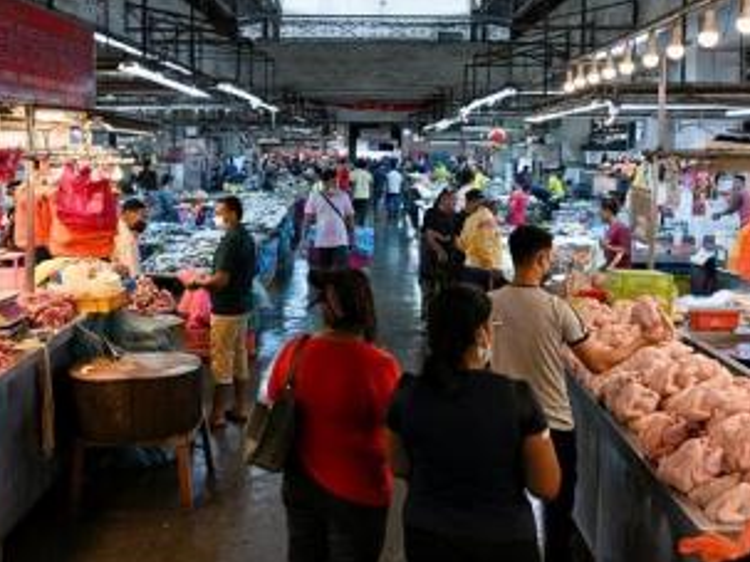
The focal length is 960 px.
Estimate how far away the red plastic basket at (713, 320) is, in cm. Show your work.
Edge pixels: (687, 320), (739, 320)
Actual size ≈ 35.3 cm
Apparent size = 739 − 687 = 52 px
Distance = focal length × actual size ÷ apparent size = 960 × 35.3 ÷ 52 = 651.7 cm
